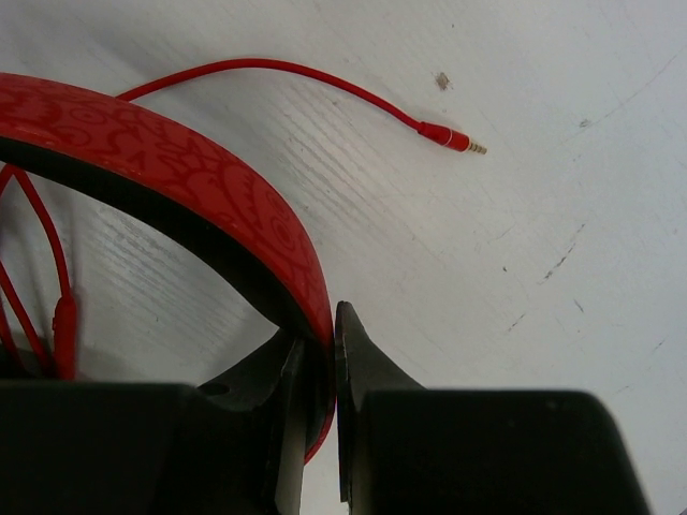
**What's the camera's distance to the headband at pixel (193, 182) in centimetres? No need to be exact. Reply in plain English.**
The depth at the headband at pixel (193, 182) is 9cm.

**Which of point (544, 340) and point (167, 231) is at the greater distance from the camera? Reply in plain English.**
Comparing point (544, 340) with point (167, 231), the object at greater depth is point (544, 340).

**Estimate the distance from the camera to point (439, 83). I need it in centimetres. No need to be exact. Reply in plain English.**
From the look of it, point (439, 83) is 17cm from the camera.

